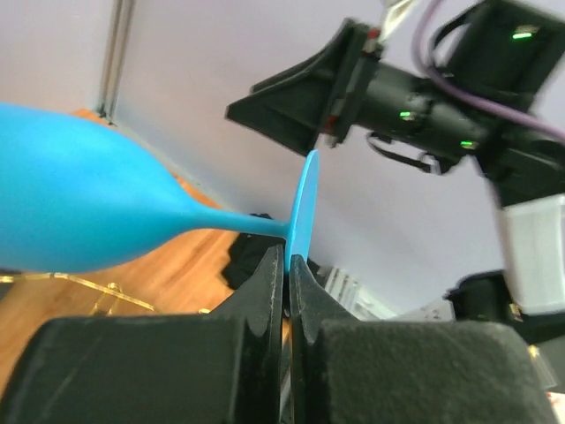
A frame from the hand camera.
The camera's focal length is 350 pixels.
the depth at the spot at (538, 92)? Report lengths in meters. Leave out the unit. 0.253
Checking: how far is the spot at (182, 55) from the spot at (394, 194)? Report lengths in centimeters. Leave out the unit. 55.1
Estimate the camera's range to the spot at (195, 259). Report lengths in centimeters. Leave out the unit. 73.0
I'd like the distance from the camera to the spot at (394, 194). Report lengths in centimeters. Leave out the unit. 73.5
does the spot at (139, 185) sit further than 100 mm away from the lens Yes.
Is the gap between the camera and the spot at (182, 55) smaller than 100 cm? Yes.
